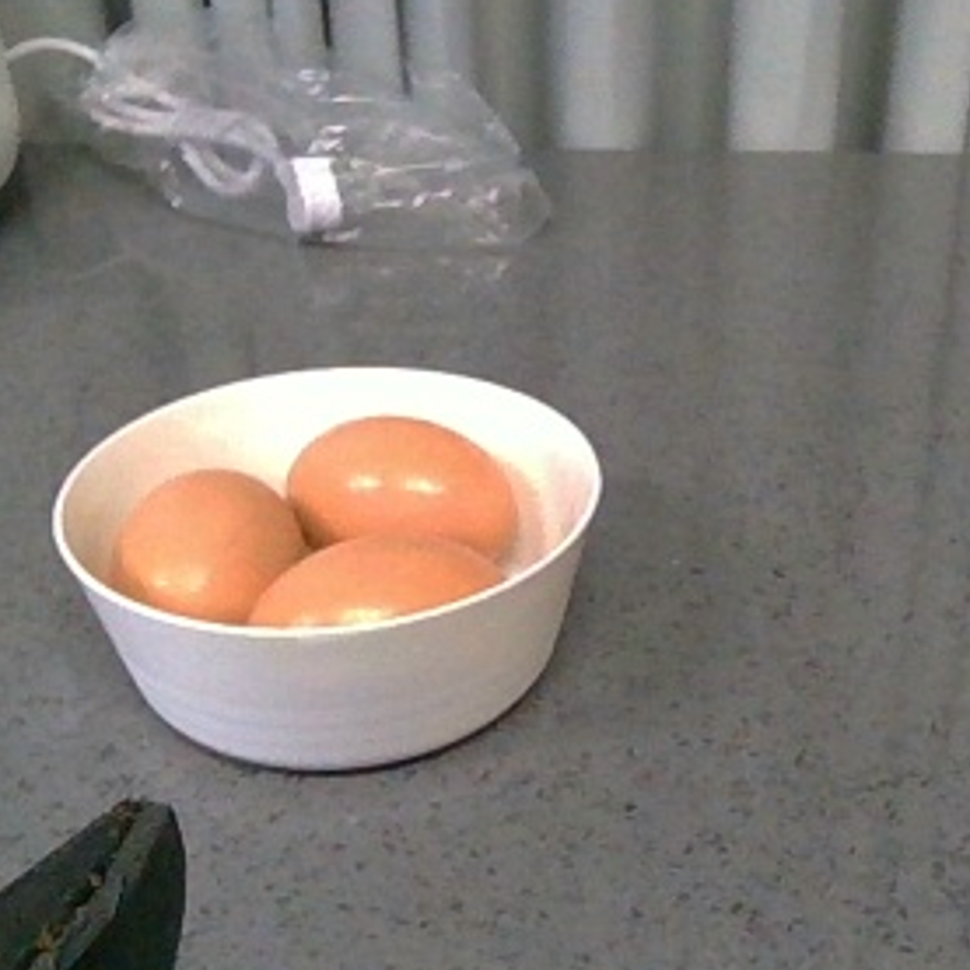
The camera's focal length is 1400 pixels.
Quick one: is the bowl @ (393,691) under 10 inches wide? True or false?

True

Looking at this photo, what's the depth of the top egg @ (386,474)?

Around 12.9 inches.

